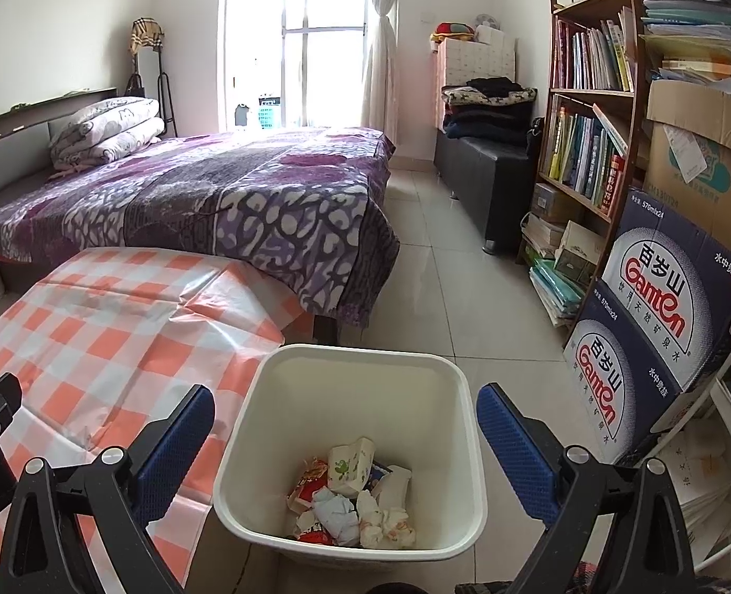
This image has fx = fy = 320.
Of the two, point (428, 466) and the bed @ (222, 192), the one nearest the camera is point (428, 466).
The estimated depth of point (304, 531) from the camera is 0.335 meters.
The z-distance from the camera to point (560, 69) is 0.702 meters.
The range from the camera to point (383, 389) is 0.378 meters.
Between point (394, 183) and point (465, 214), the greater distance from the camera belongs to point (394, 183).
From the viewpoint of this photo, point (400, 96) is 2.086 meters away.
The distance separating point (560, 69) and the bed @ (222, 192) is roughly 1.066 meters.
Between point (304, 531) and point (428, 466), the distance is 0.190 meters.
